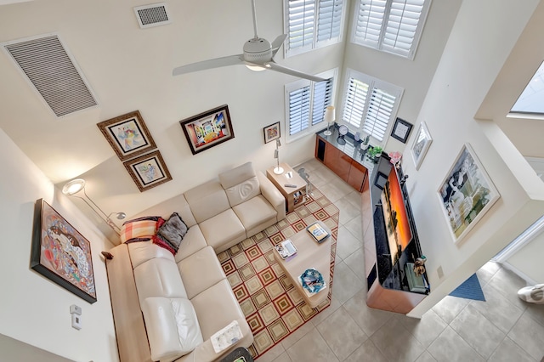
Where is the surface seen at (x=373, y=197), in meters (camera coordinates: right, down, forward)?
(1.73, 0.28, 4.15)

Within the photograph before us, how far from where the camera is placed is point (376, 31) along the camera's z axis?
381 cm

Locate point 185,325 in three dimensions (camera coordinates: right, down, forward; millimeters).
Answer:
(-1010, 1686, 2846)

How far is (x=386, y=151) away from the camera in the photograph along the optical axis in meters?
4.73

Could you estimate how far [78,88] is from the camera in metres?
2.62

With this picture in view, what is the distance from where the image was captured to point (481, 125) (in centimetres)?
224

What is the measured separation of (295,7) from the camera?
3.50m

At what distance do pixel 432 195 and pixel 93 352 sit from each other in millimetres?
3979

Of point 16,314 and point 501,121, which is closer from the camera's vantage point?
point 16,314

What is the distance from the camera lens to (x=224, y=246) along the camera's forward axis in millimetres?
4148

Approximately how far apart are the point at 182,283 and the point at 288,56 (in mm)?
3730

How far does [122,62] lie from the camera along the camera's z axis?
2705mm

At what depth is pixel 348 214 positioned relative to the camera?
15.4ft

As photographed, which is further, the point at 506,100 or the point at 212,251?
the point at 212,251

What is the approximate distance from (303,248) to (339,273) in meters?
0.76

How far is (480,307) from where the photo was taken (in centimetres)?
339

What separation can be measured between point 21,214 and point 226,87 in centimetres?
268

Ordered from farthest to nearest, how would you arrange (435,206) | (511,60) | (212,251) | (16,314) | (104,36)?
(212,251), (435,206), (104,36), (511,60), (16,314)

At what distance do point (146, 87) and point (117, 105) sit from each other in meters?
0.41

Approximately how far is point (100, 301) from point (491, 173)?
13.5ft

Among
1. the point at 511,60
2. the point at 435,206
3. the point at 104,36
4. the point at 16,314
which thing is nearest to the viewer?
the point at 16,314

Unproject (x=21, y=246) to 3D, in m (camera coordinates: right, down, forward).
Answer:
(-1.99, 0.52, 1.94)

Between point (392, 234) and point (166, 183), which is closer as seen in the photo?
point (392, 234)
